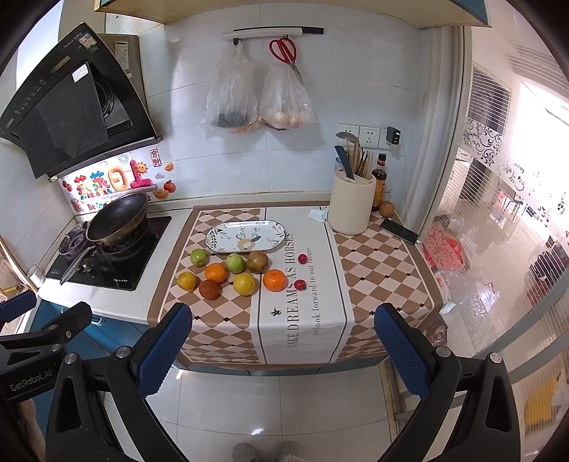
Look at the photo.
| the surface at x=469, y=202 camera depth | 159.3 centimeters. |
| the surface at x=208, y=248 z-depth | 73.9 centimeters. |
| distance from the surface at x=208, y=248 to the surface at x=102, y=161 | 72.4 centimeters. |
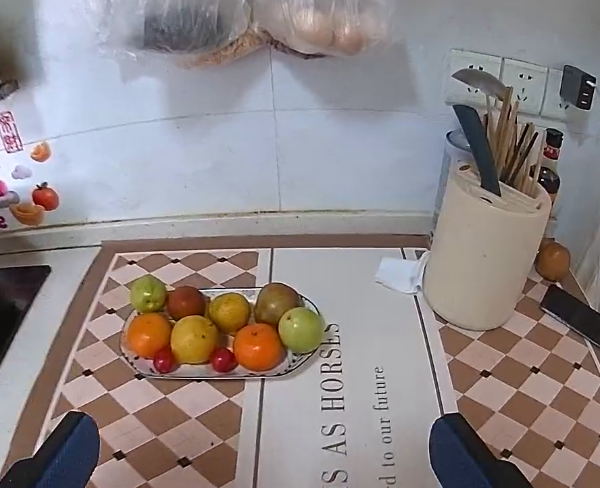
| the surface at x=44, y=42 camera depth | 51.4 centimeters. |
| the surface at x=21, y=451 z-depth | 40.6 centimeters. |
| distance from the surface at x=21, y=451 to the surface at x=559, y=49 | 99.4 centimeters. |
